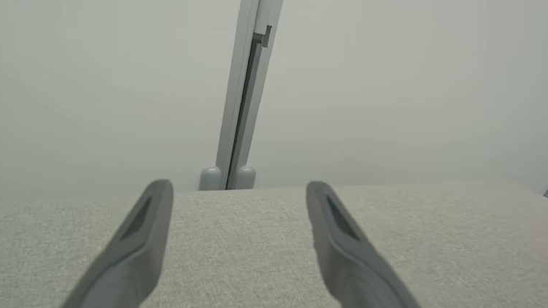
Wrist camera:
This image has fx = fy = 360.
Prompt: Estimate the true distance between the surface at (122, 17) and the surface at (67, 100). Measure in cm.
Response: 15.1 cm

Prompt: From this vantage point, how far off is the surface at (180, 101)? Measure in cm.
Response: 59.3 cm

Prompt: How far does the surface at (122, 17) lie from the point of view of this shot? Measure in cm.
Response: 50.6 cm

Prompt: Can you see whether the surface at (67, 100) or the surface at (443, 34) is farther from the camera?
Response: the surface at (443, 34)

